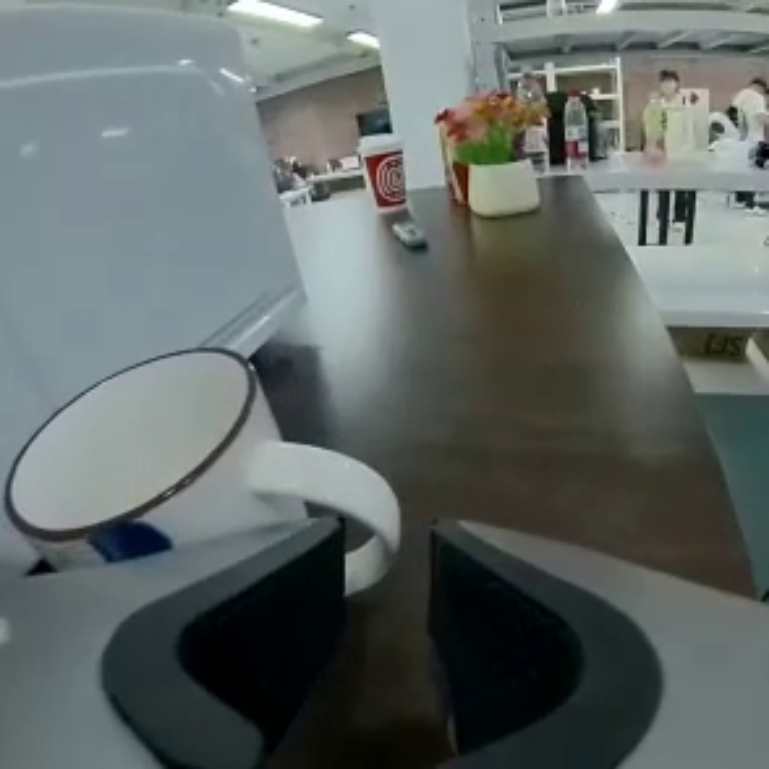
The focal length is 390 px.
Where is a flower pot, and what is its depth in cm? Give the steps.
Pixel: (498, 179)
Endpoints: (470, 193), (538, 185)
Apparent size = sqrt((538 - 470)**2 + (193 - 185)**2) = 68 px
True size ~ 10.1 cm
Depth = focal length * true size / apparent size = 390 * 10.1 / 68 = 57.9 cm
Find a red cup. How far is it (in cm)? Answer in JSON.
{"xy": [380, 168], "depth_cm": 67.9}
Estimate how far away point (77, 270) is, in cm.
15.5
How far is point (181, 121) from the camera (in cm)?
21.0
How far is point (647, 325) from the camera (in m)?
0.248
